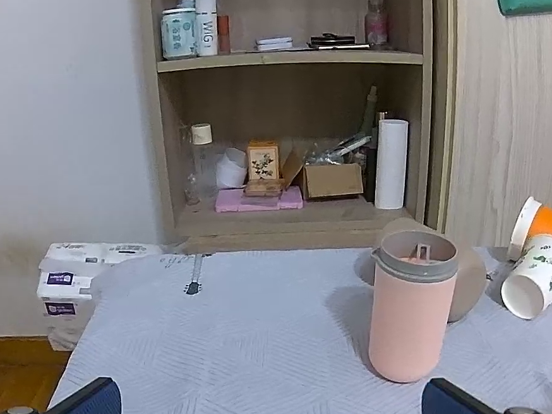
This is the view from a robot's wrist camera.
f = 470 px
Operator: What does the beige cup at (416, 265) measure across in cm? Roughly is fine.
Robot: In reality, the beige cup at (416, 265) is 6 centimeters wide.
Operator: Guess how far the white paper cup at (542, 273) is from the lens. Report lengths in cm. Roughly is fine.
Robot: The camera's distance to the white paper cup at (542, 273) comes out to 42 centimeters.
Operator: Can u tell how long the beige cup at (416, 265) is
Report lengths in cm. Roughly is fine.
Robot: The longest side of the beige cup at (416, 265) is approximately 12 centimeters.
